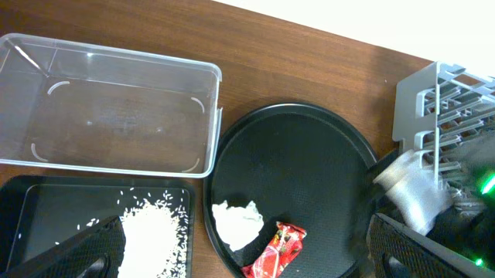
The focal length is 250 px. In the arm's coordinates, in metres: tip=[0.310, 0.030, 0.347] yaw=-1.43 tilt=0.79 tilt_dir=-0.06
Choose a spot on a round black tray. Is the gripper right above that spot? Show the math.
Round black tray: pixel (296, 157)
Spot straight below the gripper: (208, 221)
Error right in the image ≈ 0.168 m
Error up in the image ≈ 0.124 m
Image right, in the arm's axes = (cos(yaw), sin(yaw)) = (cos(-1.43), sin(-1.43)) = (0.140, -0.990)
Image up, in the arm's axes = (-sin(yaw), cos(yaw)) = (0.990, 0.140)
Move = error right × image right + error up × image up = 0.168 × (0.140, -0.990) + 0.124 × (0.990, 0.140) = (0.146, -0.149) m
Target = tip + move = (0.310, 0.030) + (0.146, -0.149) = (0.456, -0.119) m
Distance to move = √(0.146² + (-0.149)²) = 0.209 m
Lined up (within 0.02 m)? 0.209 ≥ 0.02, so no
